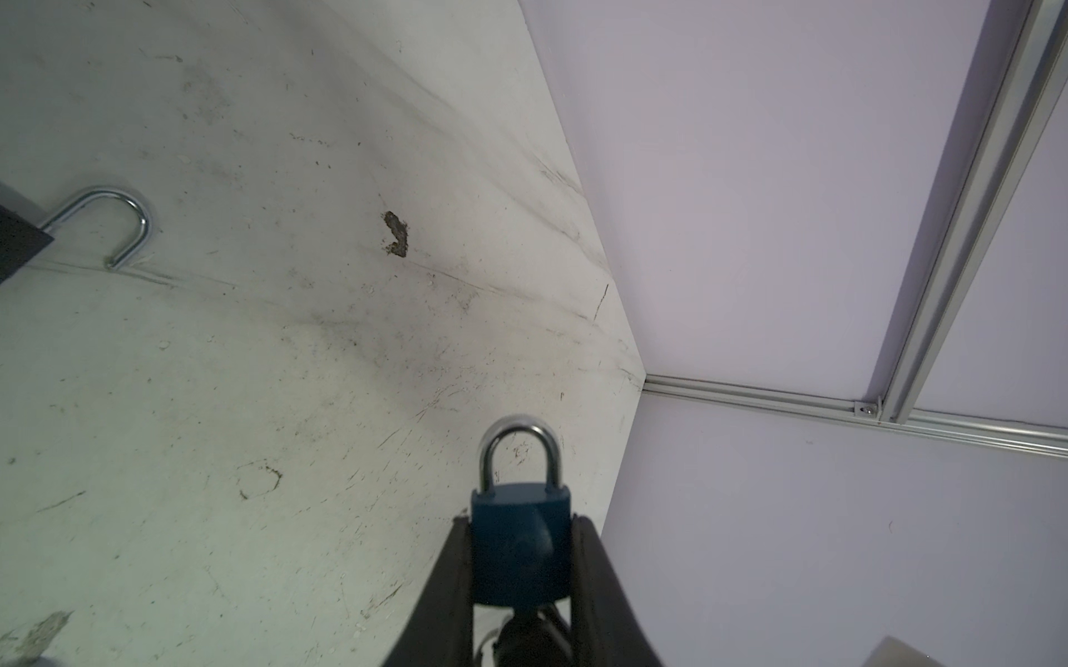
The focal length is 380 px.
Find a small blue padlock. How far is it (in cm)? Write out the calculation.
Pixel: (520, 515)
Opposite edges: (471, 511), (569, 511)
Size in the image = 569 - 471 = 98 px
Real size ≈ 2.2 cm
Distance = focal length × real size / size in the image = 380 × 2.2 / 98 = 8.5 cm
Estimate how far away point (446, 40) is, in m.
0.308
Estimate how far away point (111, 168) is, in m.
0.162
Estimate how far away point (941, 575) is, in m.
0.495
